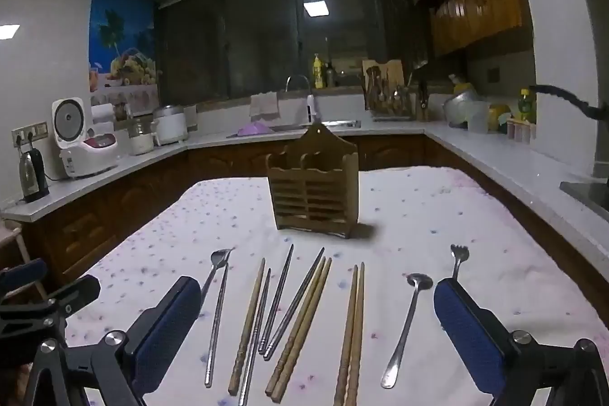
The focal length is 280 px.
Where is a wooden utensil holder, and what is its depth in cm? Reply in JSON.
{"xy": [314, 174], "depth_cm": 45.1}
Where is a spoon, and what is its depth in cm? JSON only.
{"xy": [422, 282], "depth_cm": 33.0}
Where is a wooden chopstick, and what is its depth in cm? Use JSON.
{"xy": [234, 382], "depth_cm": 21.7}
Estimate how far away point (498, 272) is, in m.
0.31
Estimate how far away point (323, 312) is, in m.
0.31
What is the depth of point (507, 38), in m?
0.93
